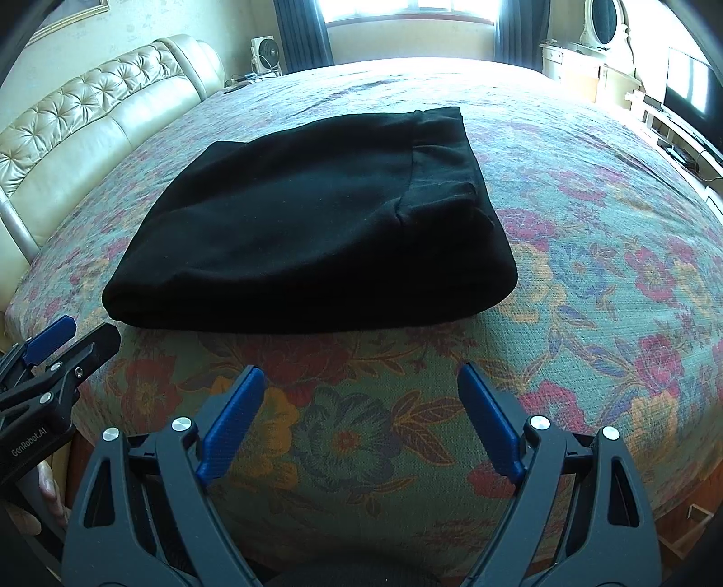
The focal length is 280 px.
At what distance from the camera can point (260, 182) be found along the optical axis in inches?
8.46

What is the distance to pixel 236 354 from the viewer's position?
0.172 metres

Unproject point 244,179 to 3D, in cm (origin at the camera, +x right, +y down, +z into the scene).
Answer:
(-10.5, -10.4, 22.0)

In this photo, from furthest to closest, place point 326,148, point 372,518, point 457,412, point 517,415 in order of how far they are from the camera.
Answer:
point 326,148 → point 457,412 → point 372,518 → point 517,415

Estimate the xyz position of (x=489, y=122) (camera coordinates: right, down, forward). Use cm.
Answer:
(24.2, -32.6, 41.2)

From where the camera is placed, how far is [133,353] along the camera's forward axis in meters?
0.179

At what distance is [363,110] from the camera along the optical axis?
19.32 inches

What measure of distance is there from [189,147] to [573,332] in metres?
0.848

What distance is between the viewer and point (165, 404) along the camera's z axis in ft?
0.498

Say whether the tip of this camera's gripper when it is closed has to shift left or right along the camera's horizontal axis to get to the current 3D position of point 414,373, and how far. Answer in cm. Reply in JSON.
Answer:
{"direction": "right", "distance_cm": 3.0}

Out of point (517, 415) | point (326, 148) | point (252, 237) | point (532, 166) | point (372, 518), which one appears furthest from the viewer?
point (532, 166)

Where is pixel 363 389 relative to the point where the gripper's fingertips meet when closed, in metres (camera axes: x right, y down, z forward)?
(0.000, 0.017, 0.022)

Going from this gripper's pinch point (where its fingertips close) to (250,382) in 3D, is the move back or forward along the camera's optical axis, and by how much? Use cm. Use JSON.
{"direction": "back", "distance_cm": 2.6}

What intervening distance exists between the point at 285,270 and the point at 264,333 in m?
0.058

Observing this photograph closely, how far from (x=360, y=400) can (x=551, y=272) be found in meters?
0.178

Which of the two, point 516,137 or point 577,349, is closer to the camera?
point 577,349

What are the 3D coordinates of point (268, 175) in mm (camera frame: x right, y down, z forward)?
(-81, -104, 218)

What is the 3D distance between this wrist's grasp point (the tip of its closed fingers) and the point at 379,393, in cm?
2.9

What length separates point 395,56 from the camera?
218.8 centimetres

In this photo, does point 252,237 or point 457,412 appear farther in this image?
point 252,237

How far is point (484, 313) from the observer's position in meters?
0.173

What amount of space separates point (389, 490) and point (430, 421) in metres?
0.044

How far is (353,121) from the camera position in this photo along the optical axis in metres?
0.221

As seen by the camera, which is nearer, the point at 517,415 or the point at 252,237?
the point at 517,415

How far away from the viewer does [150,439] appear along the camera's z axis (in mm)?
61

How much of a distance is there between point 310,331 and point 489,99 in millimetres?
740

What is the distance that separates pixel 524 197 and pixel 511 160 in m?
0.100
